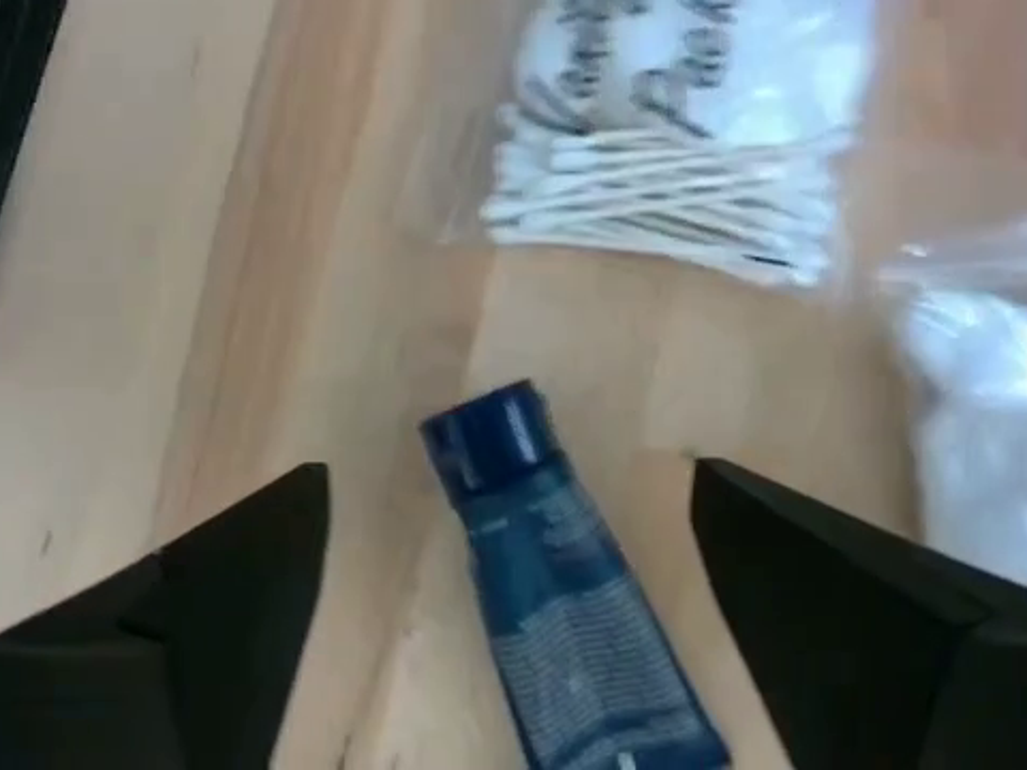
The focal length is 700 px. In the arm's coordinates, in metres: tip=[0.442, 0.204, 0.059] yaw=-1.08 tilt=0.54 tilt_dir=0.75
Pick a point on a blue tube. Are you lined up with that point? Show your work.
Blue tube: pixel (570, 578)
Spot straight below the gripper: (540, 500)
Gap right in the image: about 0.006 m
Gap up in the image: about -0.016 m
Image right, in the arm's axes = (cos(yaw), sin(yaw)) = (cos(-1.08), sin(-1.08)) = (0.471, -0.882)
Image up, in the arm's axes = (-sin(yaw), cos(yaw)) = (0.882, 0.471)
Move = gap right * image right + gap up * image up = 0.006 * (0.471, -0.882) + (-0.016) * (0.882, 0.471) = (-0.011, -0.013) m
Goal = tip + move = (0.442, 0.204) + (-0.011, -0.013) = (0.431, 0.191) m
Length of the move = sqrt((-0.011)^2 + (-0.013)^2) = 0.017 m
Lined up (within 0.02 m)? 0.017 < 0.02, so yes
